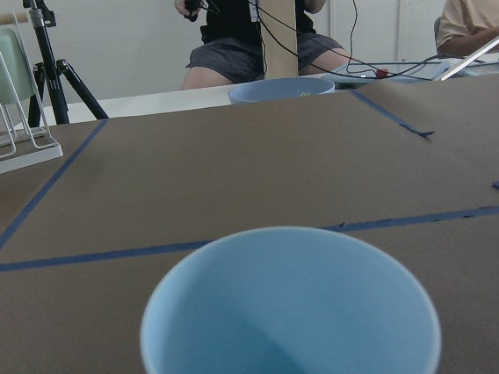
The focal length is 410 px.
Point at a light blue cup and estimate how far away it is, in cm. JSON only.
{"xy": [288, 299], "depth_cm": 14.4}
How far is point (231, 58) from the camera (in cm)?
144.7
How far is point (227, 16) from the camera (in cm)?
152.1
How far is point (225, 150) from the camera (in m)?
0.470
